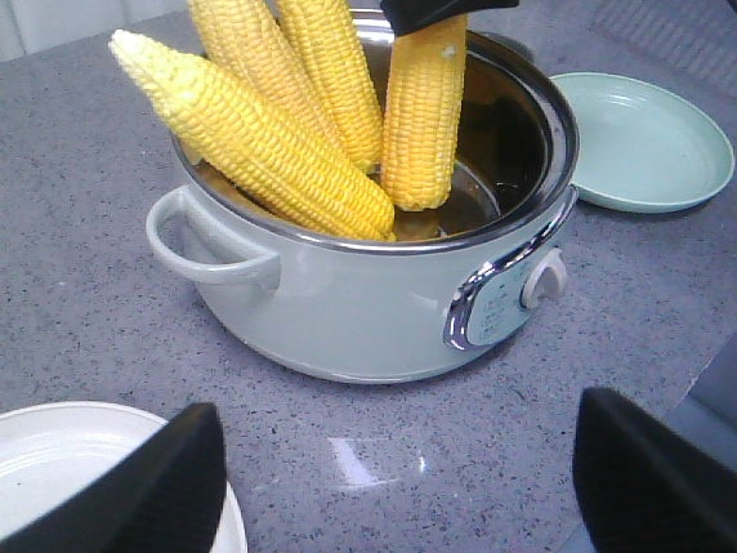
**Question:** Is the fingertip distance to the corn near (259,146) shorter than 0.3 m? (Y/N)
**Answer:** Y.

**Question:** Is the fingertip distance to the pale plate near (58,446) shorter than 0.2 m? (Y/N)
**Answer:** N.

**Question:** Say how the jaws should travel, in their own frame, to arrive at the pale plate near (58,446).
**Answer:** 0.181 m left, 0.142 m down, 0.195 m forward.

